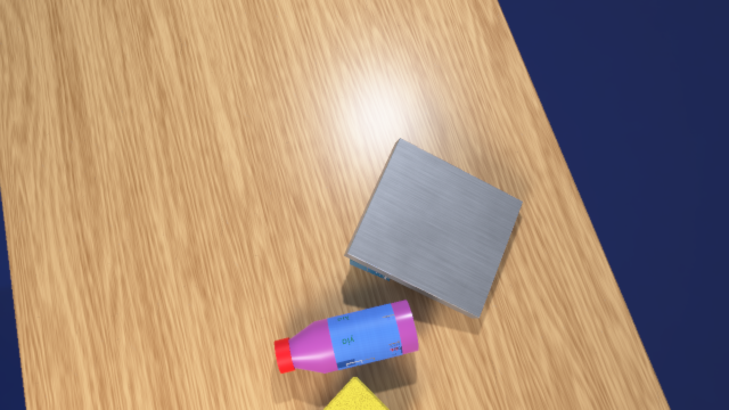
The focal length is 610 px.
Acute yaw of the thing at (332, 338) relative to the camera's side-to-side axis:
13 deg
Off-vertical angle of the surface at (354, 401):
90 deg
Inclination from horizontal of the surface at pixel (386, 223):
14 deg
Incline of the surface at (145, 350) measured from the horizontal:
0 deg
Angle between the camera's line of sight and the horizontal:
72 deg
